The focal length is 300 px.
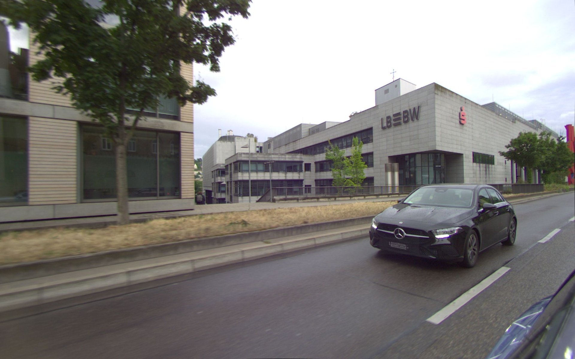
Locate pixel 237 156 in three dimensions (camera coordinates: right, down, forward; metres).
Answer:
(-8.69, -3.55, 56.58)

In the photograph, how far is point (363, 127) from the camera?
47.1 metres

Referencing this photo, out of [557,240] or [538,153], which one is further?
[538,153]

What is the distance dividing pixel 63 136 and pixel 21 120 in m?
1.85

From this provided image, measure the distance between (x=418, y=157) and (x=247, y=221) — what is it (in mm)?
35974

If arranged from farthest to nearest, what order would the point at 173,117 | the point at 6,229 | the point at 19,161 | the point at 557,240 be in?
the point at 173,117, the point at 19,161, the point at 6,229, the point at 557,240

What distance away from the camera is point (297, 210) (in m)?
11.5

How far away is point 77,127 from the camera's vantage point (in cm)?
1184

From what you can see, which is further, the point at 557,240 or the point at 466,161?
the point at 466,161

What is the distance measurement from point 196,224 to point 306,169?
6078cm

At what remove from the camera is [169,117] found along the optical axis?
17.0 metres

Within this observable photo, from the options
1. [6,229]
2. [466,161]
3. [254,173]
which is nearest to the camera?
[6,229]

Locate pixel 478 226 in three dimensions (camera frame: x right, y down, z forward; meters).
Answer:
(3.55, 0.89, 5.41)

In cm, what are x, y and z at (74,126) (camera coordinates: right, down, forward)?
(-825, -188, 1174)

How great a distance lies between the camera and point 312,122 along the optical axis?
7151 centimetres

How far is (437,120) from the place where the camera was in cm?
3390

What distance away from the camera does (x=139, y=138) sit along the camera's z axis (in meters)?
14.9

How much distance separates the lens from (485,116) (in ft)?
147

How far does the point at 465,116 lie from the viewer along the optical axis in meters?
39.1

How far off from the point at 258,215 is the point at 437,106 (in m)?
31.8

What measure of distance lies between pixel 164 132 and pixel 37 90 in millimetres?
4854

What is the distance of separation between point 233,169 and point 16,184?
50478mm

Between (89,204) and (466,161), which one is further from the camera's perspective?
(466,161)
